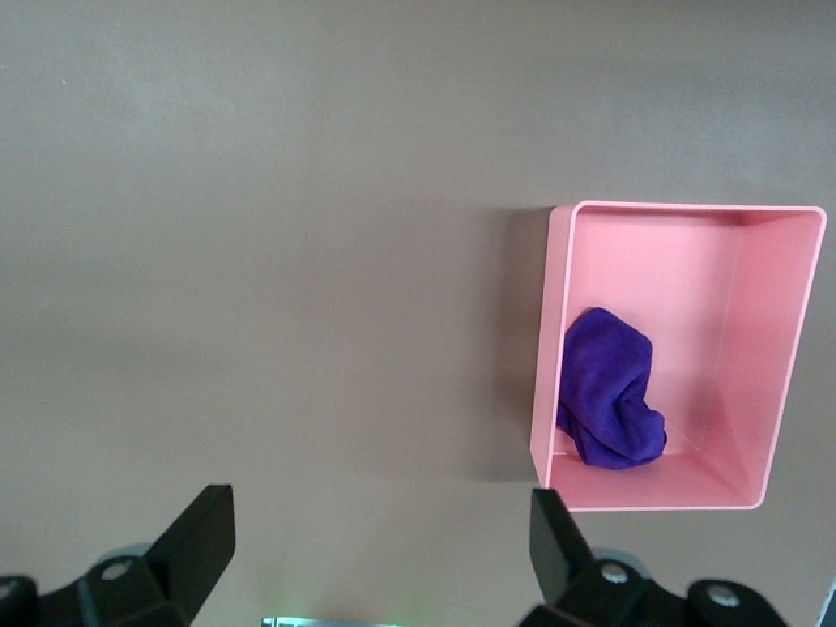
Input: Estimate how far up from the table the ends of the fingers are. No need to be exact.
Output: 42 cm.
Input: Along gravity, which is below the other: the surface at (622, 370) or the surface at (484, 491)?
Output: The surface at (484, 491).
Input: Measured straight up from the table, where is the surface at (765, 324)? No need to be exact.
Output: 6 cm.
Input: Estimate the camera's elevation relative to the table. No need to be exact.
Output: 56 cm.
